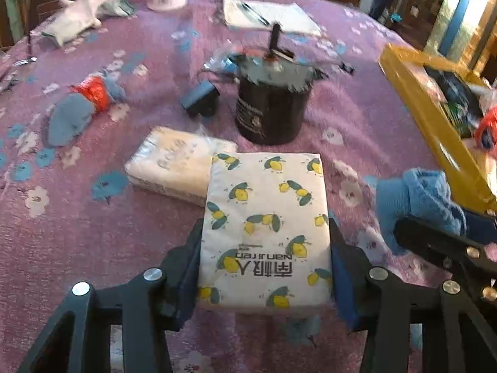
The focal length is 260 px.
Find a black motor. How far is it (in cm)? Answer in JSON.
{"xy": [272, 108], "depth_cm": 18.0}
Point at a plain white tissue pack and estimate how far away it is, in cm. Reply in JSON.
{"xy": [179, 168], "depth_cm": 15.2}
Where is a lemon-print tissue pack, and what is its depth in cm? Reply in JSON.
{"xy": [266, 230], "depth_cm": 9.8}
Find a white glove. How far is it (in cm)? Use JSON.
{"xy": [75, 16], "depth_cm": 29.6}
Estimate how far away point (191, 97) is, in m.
0.211
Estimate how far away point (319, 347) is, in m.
0.104
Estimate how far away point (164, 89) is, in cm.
23.6
